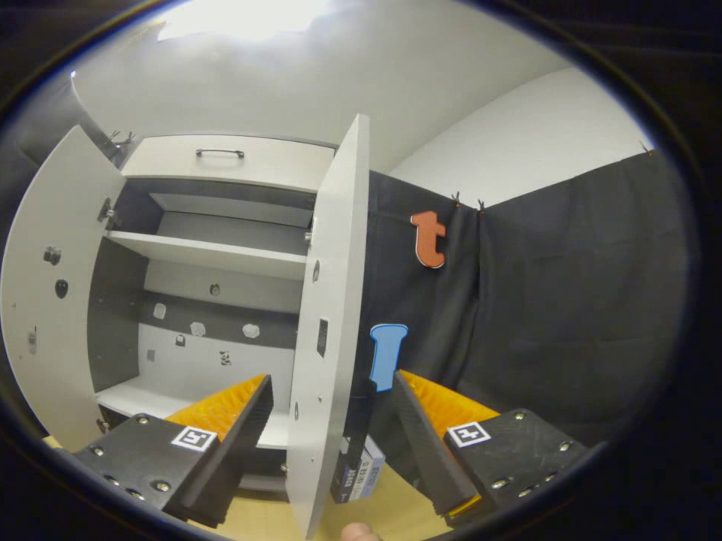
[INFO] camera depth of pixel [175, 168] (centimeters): 35.6
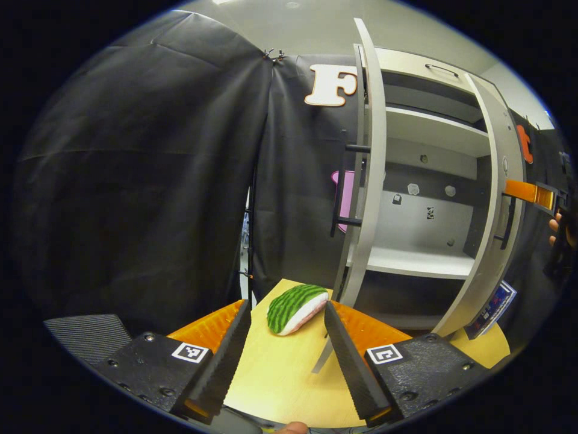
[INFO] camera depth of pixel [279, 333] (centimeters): 48.3
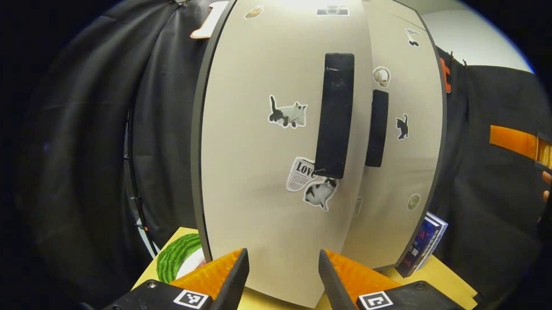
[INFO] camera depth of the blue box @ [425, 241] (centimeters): 32.4
